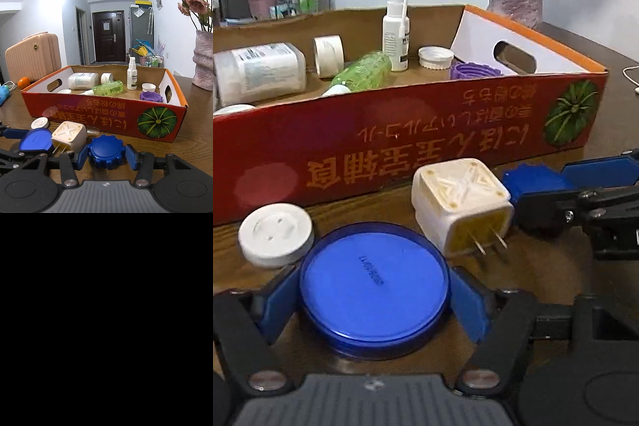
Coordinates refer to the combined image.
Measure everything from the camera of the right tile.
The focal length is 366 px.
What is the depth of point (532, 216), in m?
0.183
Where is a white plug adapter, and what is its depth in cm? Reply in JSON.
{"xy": [458, 208], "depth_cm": 16.7}
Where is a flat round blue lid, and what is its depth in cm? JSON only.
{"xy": [373, 288], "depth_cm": 14.3}
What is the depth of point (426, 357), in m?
0.136
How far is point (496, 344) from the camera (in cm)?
7.2
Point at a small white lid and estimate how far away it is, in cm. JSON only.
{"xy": [276, 234], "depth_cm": 18.3}
